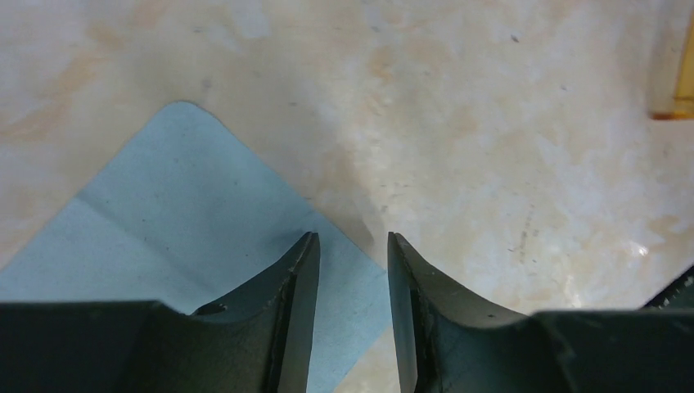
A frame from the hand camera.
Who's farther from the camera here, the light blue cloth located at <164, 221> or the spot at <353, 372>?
That would be the spot at <353, 372>.
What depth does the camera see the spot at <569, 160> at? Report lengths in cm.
About 19.4 cm from the camera.
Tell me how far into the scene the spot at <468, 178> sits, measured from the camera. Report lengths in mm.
Looks like 174 mm.
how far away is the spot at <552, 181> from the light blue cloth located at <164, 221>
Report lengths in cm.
approx 19.0 cm
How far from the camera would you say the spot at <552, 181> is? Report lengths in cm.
Roughly 19.2 cm.
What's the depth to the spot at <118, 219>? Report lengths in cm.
Its depth is about 13.0 cm.
